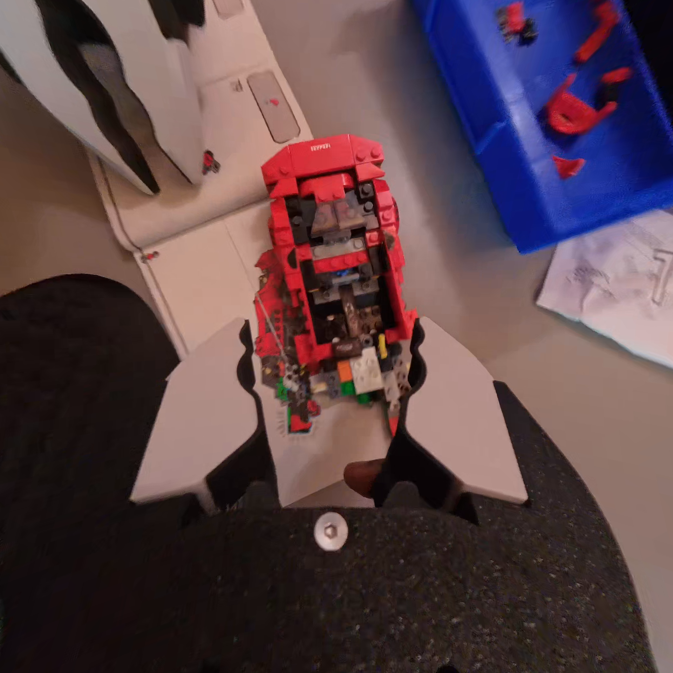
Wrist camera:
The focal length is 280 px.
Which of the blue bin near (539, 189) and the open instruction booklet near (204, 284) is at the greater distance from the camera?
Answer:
the open instruction booklet
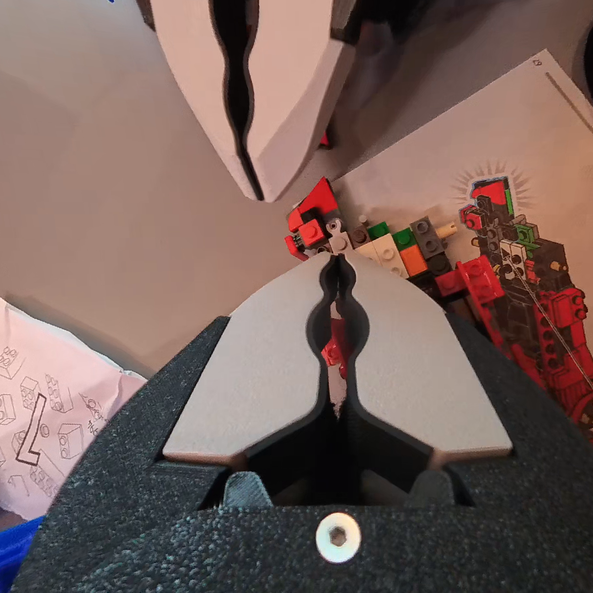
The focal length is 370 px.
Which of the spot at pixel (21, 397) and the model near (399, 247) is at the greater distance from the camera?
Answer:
the spot at pixel (21, 397)
